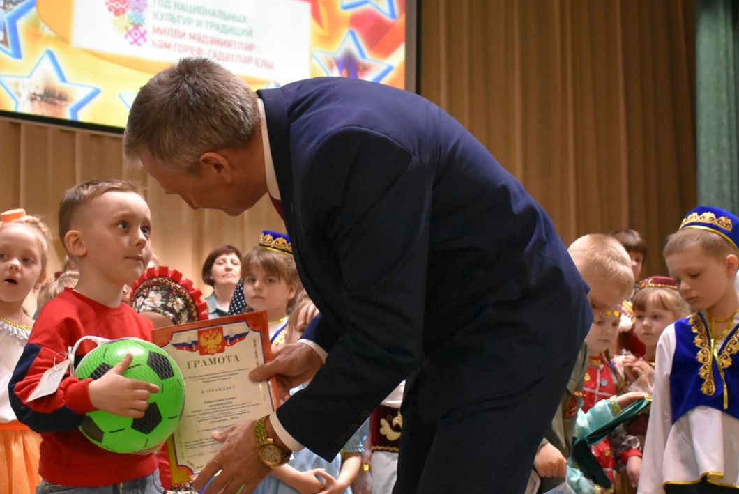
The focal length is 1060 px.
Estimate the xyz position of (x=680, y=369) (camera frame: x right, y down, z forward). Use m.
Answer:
(0.88, 0.35, 3.06)

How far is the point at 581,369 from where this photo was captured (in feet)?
9.61

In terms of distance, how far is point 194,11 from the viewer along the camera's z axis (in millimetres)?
6438

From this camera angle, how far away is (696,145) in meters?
8.61

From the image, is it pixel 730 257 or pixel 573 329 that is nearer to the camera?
pixel 573 329

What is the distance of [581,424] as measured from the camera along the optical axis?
10.5 feet

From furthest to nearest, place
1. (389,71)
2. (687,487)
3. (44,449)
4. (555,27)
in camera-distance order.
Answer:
1. (555,27)
2. (389,71)
3. (687,487)
4. (44,449)

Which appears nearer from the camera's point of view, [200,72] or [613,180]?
[200,72]

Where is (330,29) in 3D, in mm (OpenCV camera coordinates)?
(-253, -1397, 6905)

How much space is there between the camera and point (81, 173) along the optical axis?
6.35 meters

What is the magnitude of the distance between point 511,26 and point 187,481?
259 inches

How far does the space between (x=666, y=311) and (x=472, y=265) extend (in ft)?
8.58

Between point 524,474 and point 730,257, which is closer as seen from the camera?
point 524,474

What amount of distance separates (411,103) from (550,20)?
7049 mm

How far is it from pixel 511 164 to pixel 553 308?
646 cm

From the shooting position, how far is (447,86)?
7.88 metres

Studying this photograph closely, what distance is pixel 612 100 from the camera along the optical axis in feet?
28.5

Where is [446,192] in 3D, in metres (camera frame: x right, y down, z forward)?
(0.12, -0.08, 1.68)

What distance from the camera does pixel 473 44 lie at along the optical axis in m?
8.09

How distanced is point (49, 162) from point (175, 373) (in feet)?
15.3

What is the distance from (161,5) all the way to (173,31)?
0.54 feet

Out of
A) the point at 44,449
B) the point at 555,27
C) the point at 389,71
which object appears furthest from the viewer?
the point at 555,27

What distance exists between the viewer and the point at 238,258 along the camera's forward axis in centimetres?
489
